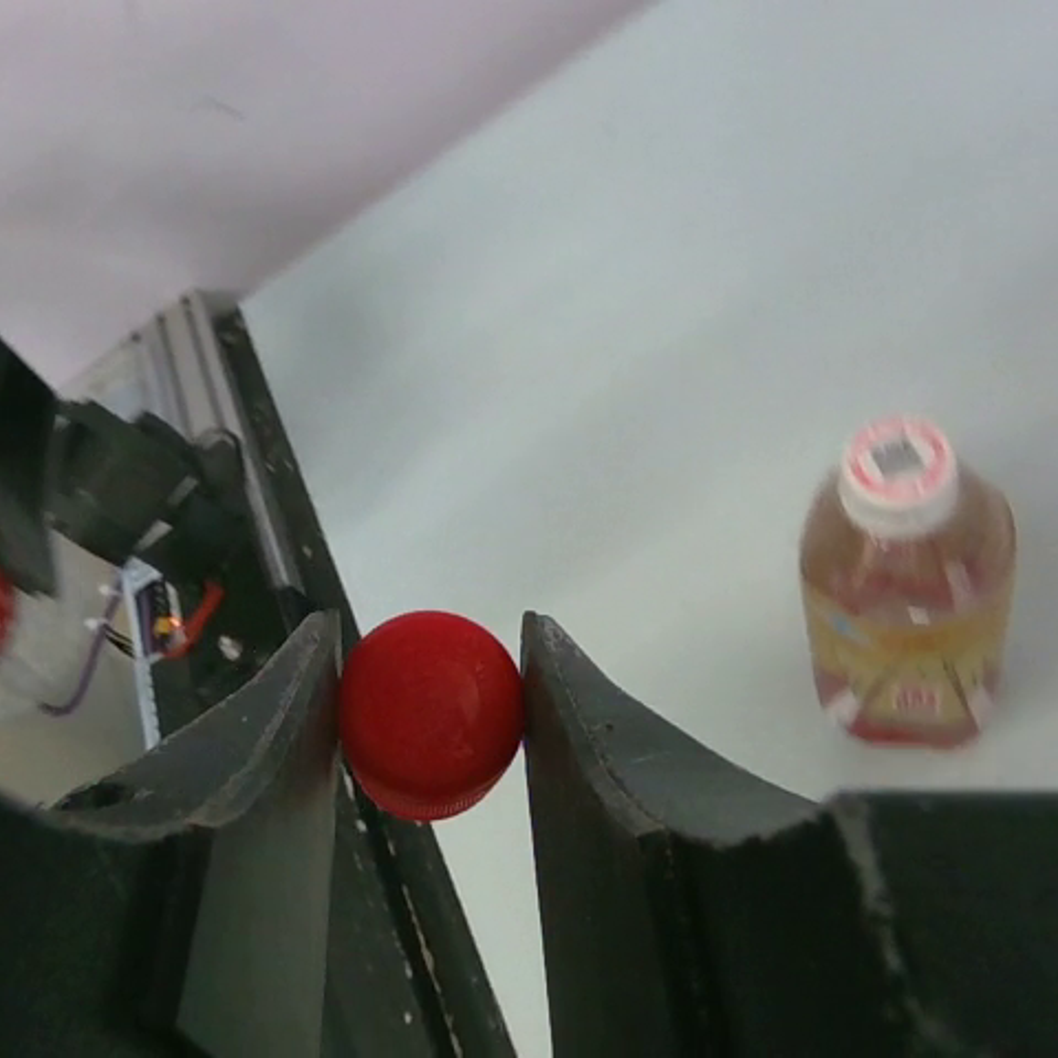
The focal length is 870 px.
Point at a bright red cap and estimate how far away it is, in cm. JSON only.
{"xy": [430, 710], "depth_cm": 12.8}
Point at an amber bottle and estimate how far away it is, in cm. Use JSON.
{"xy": [907, 583], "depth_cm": 25.5}
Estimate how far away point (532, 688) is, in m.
0.13
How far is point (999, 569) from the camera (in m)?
0.26
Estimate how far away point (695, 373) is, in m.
0.51
